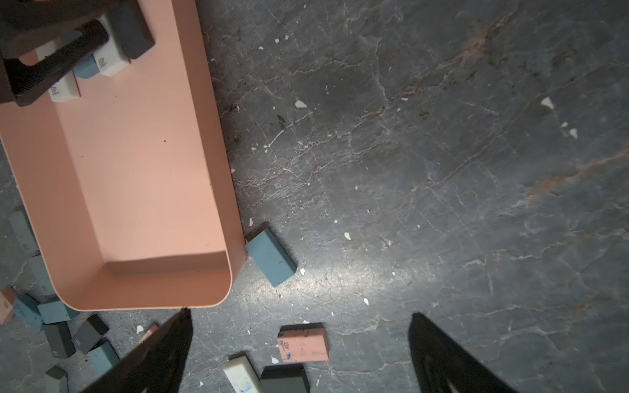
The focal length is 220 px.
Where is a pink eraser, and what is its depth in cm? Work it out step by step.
Location: (302, 344)
Opposite edges: (278, 347), (327, 344)
Apparent span = sqrt((327 - 278)**2 + (347 - 344)**2) = 49 px
Real span ~ 4.6 cm
Depth = focal length * real span / apparent span = 220 * 4.6 / 49 = 20.7 cm
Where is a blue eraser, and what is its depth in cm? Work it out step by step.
Location: (265, 250)
Opposite edges: (255, 237), (286, 279)
Apparent span = sqrt((286 - 255)**2 + (279 - 237)**2) = 52 px
Real span ~ 4.4 cm
Depth = focal length * real span / apparent span = 220 * 4.4 / 52 = 18.6 cm
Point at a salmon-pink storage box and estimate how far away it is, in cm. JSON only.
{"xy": [119, 157], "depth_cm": 21.3}
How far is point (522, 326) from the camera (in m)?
0.172
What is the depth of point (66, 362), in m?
0.289
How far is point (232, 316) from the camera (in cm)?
22.3
